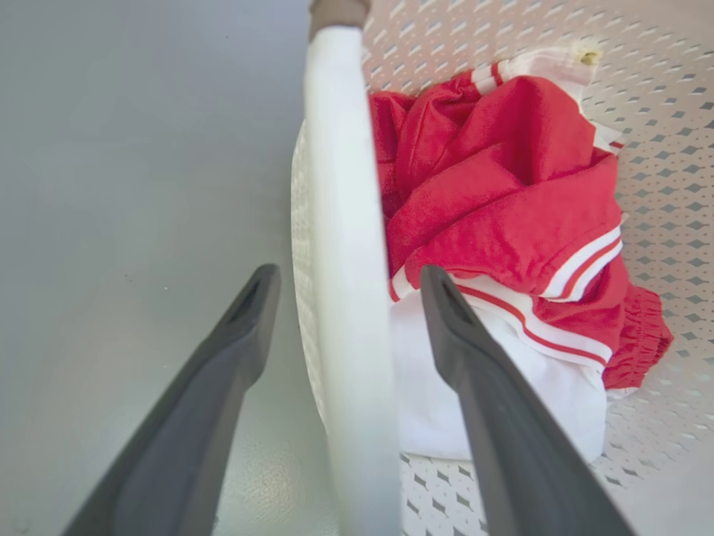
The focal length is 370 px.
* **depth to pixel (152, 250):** 23 cm
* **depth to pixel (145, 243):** 23 cm
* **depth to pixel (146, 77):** 23 cm
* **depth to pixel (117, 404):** 23 cm
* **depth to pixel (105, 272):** 23 cm
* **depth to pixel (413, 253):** 15 cm
